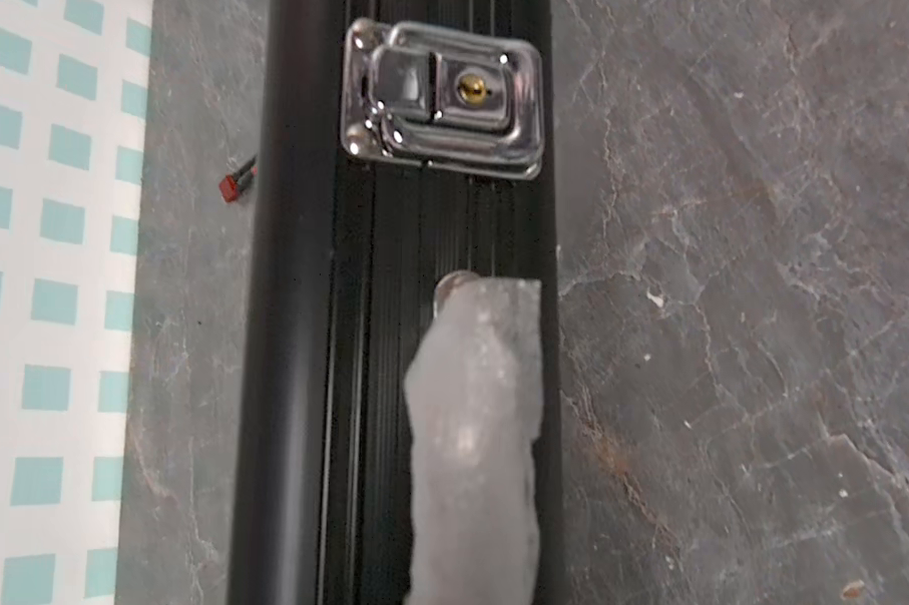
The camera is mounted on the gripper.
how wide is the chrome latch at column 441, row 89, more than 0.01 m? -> yes
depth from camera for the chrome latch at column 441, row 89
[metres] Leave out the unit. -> 0.132
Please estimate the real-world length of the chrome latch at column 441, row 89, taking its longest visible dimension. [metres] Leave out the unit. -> 0.040
